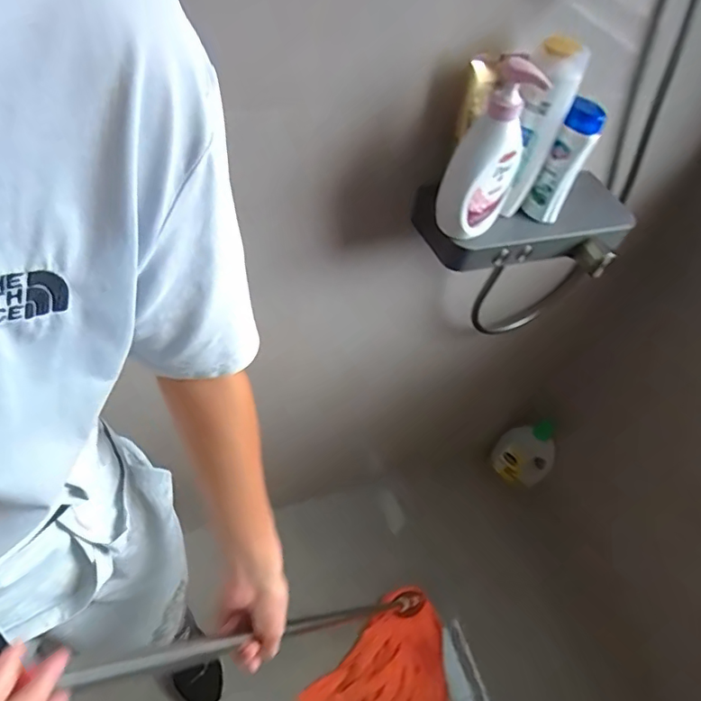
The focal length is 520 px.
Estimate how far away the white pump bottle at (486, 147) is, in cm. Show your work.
Edge pixels: (529, 59), (452, 239)
True size ≈ 23.5 cm
Size in pixels = √((529 − 452)² + (239 − 59)²) = 196 px
Depth = focal length × true size / size in pixels = 520 × 23.5 / 196 = 62.3 cm
